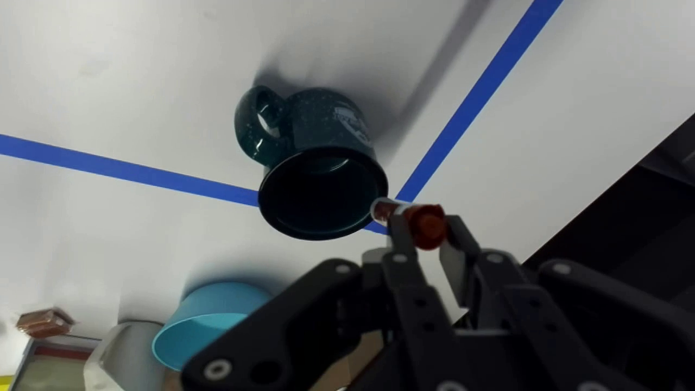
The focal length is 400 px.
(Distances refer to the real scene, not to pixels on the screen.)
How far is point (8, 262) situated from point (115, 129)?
243 mm

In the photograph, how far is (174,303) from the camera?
554mm

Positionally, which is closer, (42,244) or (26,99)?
(26,99)

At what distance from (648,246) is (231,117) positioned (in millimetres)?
930

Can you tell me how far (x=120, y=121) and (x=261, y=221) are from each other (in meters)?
0.178

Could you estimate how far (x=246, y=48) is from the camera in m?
0.318

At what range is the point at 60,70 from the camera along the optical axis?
311 mm

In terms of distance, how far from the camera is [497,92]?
378mm

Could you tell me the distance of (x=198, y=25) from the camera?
30.1 centimetres

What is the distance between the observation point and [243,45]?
316 millimetres

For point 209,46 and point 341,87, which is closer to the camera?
point 209,46

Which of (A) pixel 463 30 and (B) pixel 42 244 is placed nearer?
(A) pixel 463 30

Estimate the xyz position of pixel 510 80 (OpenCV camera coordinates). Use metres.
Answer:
(0.148, -0.108, 0.370)

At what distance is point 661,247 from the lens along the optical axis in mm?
850

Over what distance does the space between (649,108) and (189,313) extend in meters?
0.558

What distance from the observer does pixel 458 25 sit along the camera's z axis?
0.327 meters

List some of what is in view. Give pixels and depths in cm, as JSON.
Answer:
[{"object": "cap", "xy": [427, 227], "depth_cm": 16.0}]

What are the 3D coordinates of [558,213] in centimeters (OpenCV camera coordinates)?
(27.4, 2.2, 52.5)
